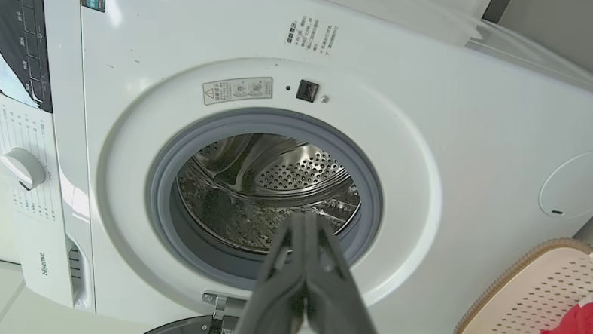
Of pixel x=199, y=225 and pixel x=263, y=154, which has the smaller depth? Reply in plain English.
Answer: Should be pixel x=199, y=225.
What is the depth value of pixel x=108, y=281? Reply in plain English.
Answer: Roughly 594 millimeters.
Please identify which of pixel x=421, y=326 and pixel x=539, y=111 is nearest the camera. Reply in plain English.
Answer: Pixel x=539, y=111, by the look of it.
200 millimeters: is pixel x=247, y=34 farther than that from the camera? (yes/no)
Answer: yes
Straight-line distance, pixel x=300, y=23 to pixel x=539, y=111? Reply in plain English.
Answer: roughly 295 millimeters
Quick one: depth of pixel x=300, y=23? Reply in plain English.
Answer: That's 384 millimeters.
